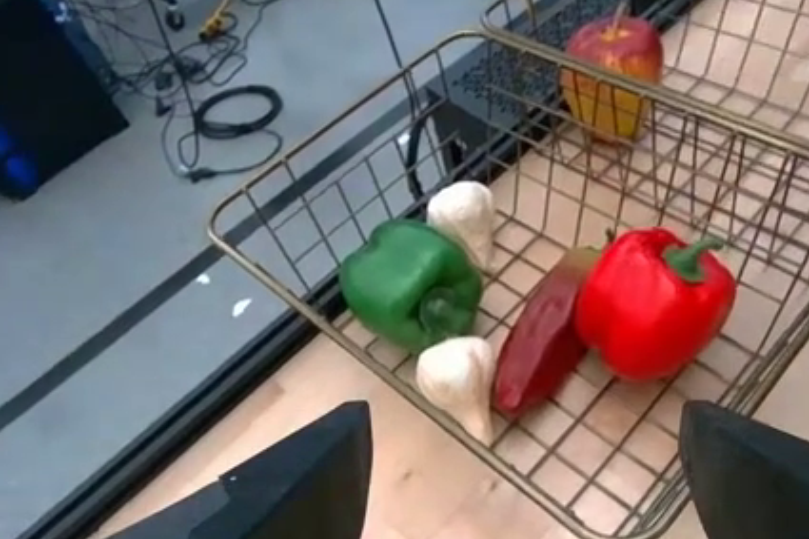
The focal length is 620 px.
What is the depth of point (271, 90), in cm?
213.1
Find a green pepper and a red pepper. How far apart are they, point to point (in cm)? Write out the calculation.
Green pepper: at (412, 279), depth ≈ 35.5 cm
Red pepper: at (657, 298), depth ≈ 32.1 cm
Difference in the image plane ≈ 13.2 cm
Depth difference = 35.5 − 32.1 = 3.4 cm
Total distance = √(difference in the image plane² + depth difference²) = √(13.2² + 3.4²) = 13.6 cm
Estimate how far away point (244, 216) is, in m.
1.76
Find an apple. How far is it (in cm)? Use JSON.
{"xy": [613, 42], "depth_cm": 43.5}
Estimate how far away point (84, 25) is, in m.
2.28
